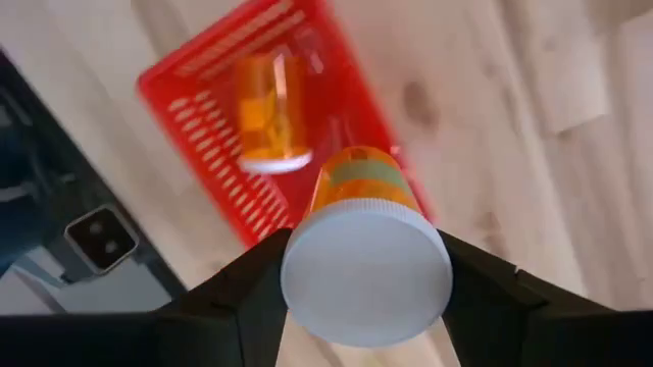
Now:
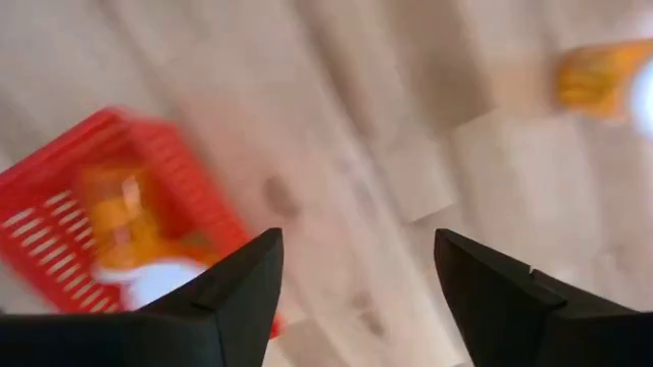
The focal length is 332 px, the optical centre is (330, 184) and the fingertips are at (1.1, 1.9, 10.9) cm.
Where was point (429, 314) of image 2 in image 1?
[559, 240]
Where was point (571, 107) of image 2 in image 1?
out of view
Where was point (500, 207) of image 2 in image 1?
out of view
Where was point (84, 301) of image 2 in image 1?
[230, 192]
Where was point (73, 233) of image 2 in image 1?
[217, 130]
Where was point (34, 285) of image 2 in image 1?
[194, 168]
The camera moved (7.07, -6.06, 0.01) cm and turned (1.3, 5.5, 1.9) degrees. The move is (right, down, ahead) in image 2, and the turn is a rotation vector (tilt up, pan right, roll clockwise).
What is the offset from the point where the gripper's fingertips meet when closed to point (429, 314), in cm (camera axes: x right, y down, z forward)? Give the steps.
In image 1: (559, 240)
Lens distortion: small
Corrected for the turn = (559, 240) rotated by (-1.3, -5.5, -1.9) degrees = (517, 238)
Disparity in x = 517 - 429 = 88 px
Pixels from centre = 517 - 330 = 187 px
Depth = (focal length · move right - pixels from centre · move ahead) / disparity = (332 · 7.07 - 187 · 0.01) / 88 = (2347.24 - 1.87) / 88 = 2345.37 / 88 = 26.7 cm
Right of the camera = (x - centre x) · depth / focal length = (429 - 330) · 26.7 / 332 = 8.0 cm
Down from the camera = (y - centre y) · depth / focal length = (314 - 184) · 26.7 / 332 = 10.5 cm
Offset = (right, down, depth) - fingertips = (8.0, 10.5, 26.7) - (1.1, 1.9, 10.9) = (6.9, 8.6, 15.8) cm
Is that point where the fingertips would close? no
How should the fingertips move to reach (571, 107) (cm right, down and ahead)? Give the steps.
In image 1: out of view, so can't triangulate
Depth ≈ 20.1 cm
Right of the camera ≈ 14.8 cm
Down from the camera ≈ -4.7 cm
Offset = (right, down, depth) - fingertips = (14.8, -4.7, 20.1) - (1.1, 1.9, 10.9) = (13.7, -6.6, 9.2) cm
Is that point where the fingertips would close? no
